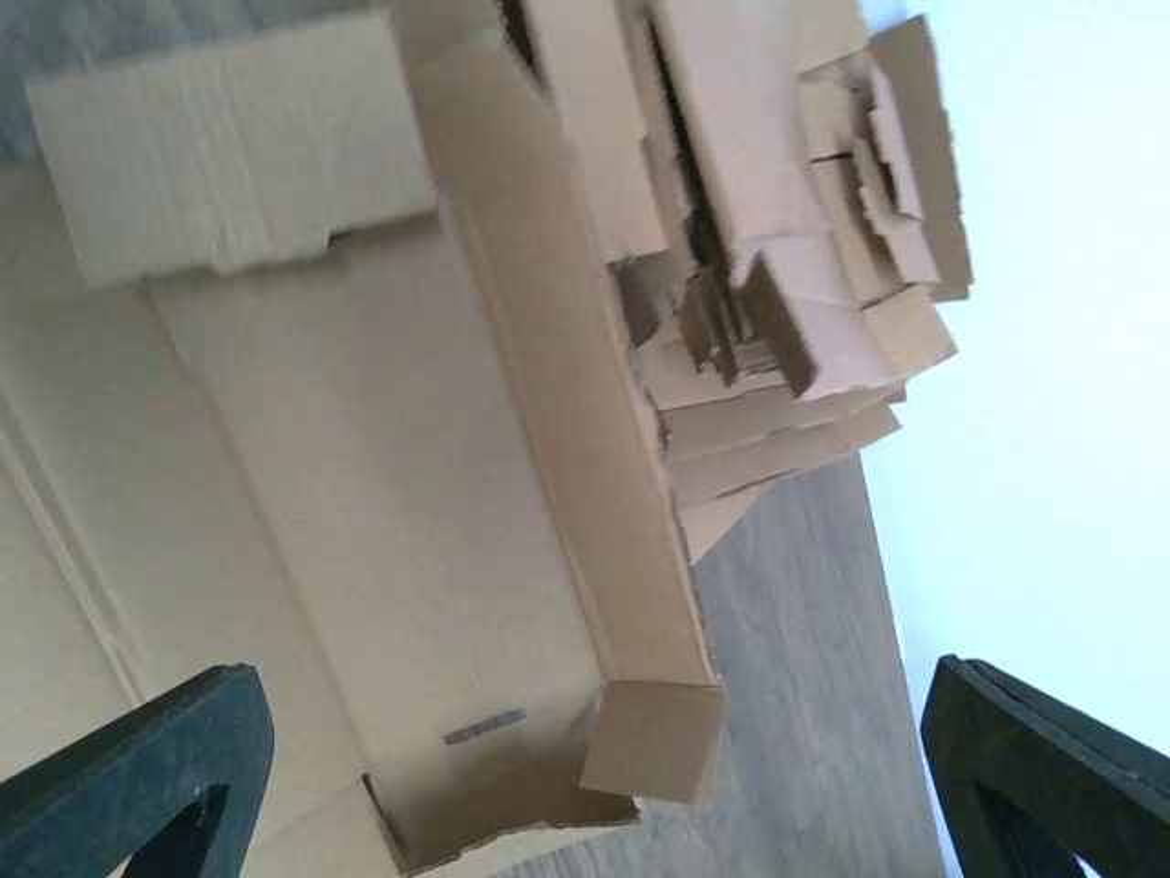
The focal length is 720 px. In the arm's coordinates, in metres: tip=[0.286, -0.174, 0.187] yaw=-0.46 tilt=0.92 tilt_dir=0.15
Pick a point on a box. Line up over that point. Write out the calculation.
Box: pixel (359, 467)
Where the gripper would land: (170, 578)
Gap right in the picture ~ 0.049 m
Gap up in the picture ~ 0.033 m
Picture right, in the arm's axes = (cos(yaw), sin(yaw)) = (cos(-0.46), sin(-0.46)) = (0.896, -0.444)
Picture up, in the arm's axes = (-sin(yaw), cos(yaw)) = (0.444, 0.896)
Move = gap right * picture right + gap up * picture up = 0.049 * (0.896, -0.444) + 0.033 * (0.444, 0.896) = (0.059, 0.008) m
New position = tip + move = (0.286, -0.174) + (0.059, 0.008) = (0.345, -0.166) m
Distance to move = sqrt(0.059**2 + 0.008**2) = 0.060 m
Lined up already (within 0.02 m)? 0.060 >= 0.02, so no
